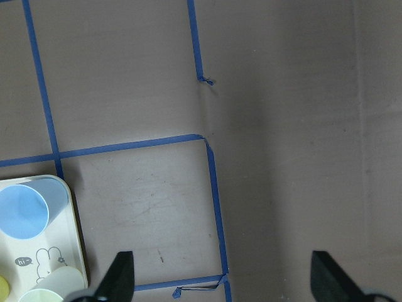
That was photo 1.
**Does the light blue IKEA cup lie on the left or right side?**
left

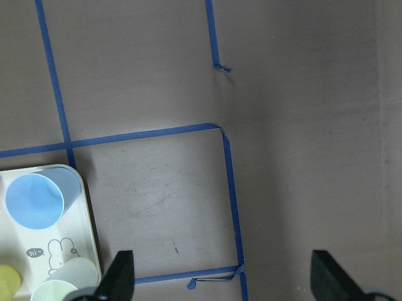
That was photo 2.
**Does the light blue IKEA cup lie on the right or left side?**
left

